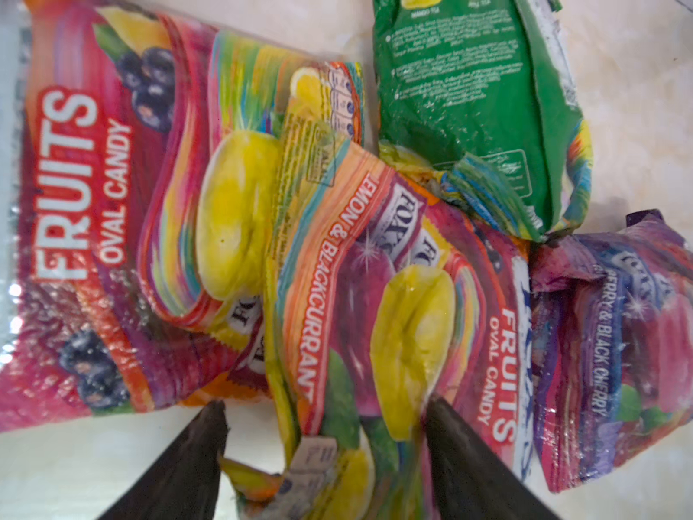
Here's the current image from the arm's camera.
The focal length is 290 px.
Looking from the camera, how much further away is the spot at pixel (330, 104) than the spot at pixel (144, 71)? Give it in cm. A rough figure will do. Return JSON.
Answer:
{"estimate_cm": 3}
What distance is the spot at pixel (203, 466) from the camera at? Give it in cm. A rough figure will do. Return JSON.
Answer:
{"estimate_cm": 7}
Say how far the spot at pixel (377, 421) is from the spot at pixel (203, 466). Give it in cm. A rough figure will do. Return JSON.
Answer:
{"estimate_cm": 4}
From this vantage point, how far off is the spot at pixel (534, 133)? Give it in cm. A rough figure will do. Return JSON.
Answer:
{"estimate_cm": 13}
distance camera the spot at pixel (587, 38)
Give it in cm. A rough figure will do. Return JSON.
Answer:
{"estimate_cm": 23}
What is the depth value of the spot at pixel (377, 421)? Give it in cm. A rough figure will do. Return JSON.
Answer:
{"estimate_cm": 8}
